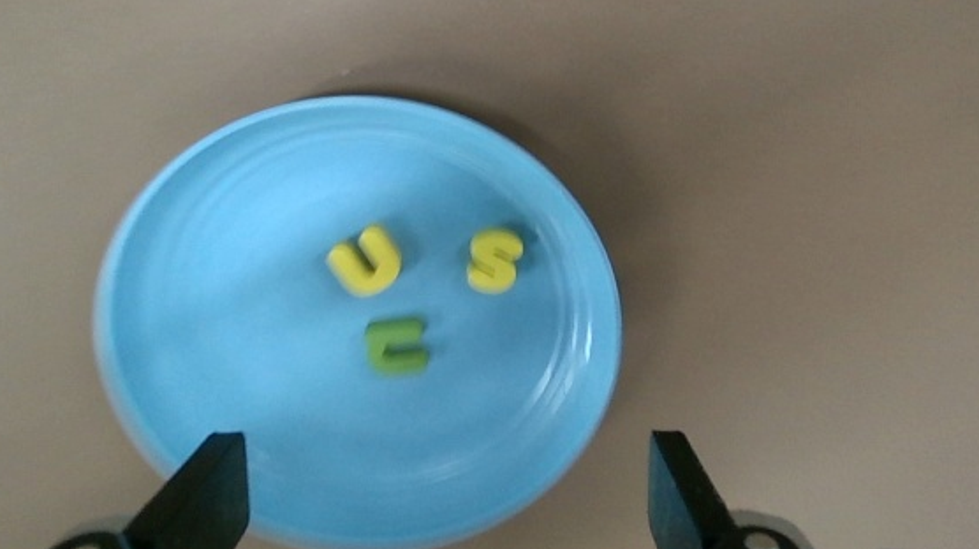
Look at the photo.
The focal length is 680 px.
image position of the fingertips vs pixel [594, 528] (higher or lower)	higher
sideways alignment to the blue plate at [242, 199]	0.084 meters to the left
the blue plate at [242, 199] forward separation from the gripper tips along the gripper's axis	0.096 meters
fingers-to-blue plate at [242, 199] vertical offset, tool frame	0.050 meters up
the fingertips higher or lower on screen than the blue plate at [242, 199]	lower
